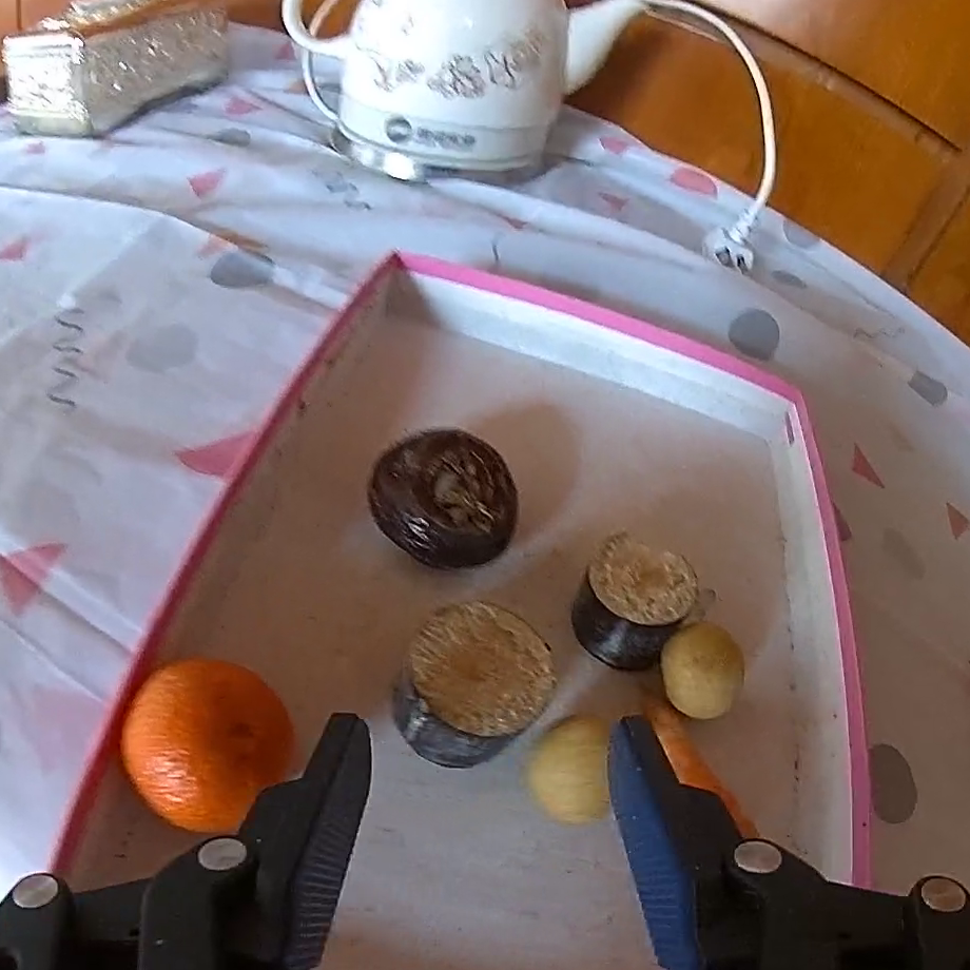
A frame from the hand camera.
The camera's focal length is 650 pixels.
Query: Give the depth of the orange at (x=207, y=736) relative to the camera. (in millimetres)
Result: Somewhere near 115 mm.
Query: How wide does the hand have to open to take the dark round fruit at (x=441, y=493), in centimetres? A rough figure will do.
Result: My estimate is 4 cm.
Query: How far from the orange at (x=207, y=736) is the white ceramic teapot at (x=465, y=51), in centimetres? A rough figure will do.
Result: Roughly 37 cm in a straight line.
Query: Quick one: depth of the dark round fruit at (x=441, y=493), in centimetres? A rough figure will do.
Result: Approximately 18 cm.
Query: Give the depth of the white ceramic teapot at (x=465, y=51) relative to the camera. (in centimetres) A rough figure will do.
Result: Looks like 29 cm.
